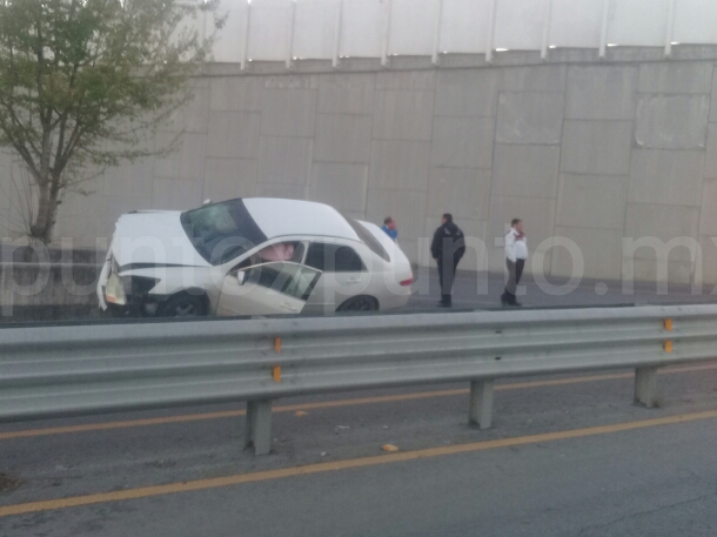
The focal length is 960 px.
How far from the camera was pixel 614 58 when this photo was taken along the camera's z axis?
27.9 meters

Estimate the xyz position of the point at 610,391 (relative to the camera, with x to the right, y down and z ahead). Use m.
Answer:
(2.49, 1.22, 9.51)

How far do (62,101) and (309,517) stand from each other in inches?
438

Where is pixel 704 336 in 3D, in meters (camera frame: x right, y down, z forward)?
(3.19, 0.63, 8.90)

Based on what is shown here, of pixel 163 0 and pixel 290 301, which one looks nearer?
pixel 290 301

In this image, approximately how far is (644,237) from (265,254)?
729 inches

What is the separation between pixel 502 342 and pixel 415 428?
96 cm

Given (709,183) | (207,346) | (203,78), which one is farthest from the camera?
(203,78)

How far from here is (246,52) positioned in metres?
32.7

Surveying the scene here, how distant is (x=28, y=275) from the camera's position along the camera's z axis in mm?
12583

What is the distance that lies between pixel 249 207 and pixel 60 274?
2.77 metres

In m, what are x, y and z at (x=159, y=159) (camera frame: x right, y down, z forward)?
(-7.00, -3.84, 33.69)

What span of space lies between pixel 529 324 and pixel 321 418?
6.05ft

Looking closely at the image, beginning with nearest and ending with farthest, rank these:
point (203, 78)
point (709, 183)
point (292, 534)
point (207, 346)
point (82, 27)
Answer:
point (292, 534) < point (207, 346) < point (82, 27) < point (709, 183) < point (203, 78)

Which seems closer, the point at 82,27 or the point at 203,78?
the point at 82,27

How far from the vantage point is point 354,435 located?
726 cm

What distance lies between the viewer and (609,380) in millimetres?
10220

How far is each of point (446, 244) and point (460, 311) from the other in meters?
9.72

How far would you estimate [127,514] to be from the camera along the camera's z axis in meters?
5.34

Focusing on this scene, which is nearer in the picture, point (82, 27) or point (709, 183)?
point (82, 27)

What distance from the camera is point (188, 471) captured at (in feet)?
20.1

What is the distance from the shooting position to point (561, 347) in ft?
26.0

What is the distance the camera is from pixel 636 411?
27.9 feet
